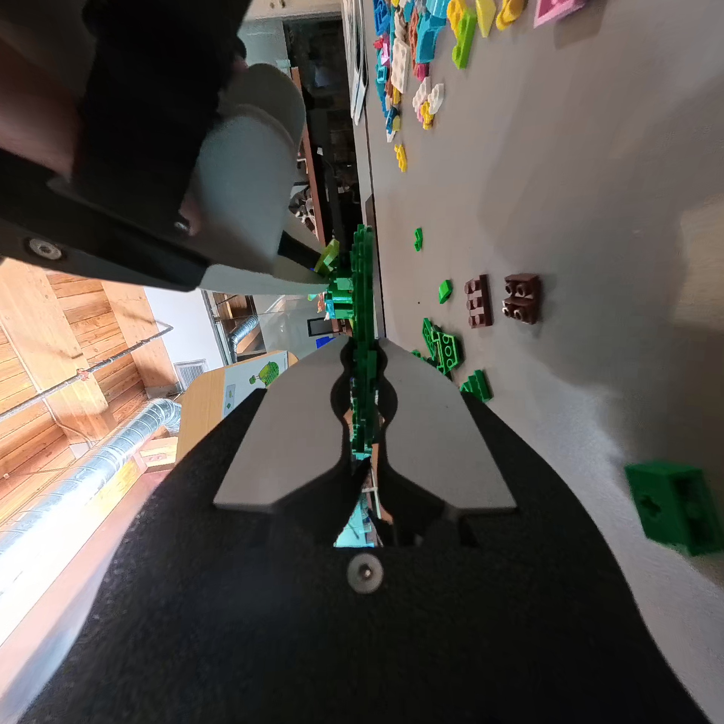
| the point at column 581, row 328 z-depth | 3.5 inches |
| the point at column 394, row 379 z-depth | 3.9 inches |
| the point at column 116, row 43 z-depth | 2.4 inches |
| the point at column 49, row 39 z-depth | 2.4 inches |
| the point at column 674, row 543 z-depth | 2.5 inches |
| the point at column 20, row 28 z-depth | 2.3 inches |
| camera range to the point at column 400, row 294 | 13.4 inches |
| straight-line distance the point at column 674, row 543 to the point at column 20, row 28 | 6.6 inches |
